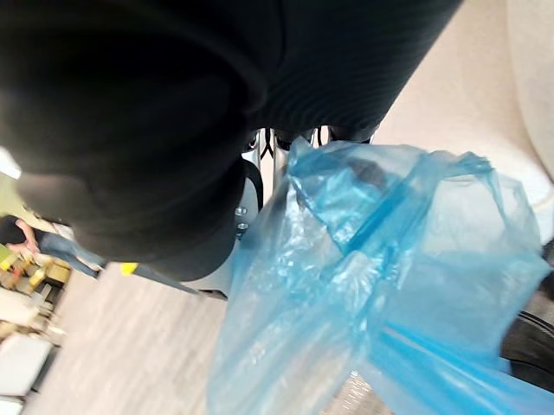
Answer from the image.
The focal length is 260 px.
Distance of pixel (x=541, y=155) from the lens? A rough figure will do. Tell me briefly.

24 centimetres, roughly.

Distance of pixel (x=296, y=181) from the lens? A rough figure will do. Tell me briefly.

11 centimetres, roughly.

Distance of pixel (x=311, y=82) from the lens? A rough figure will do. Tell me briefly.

6 centimetres, roughly.

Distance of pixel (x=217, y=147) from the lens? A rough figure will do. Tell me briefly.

6 centimetres, roughly.

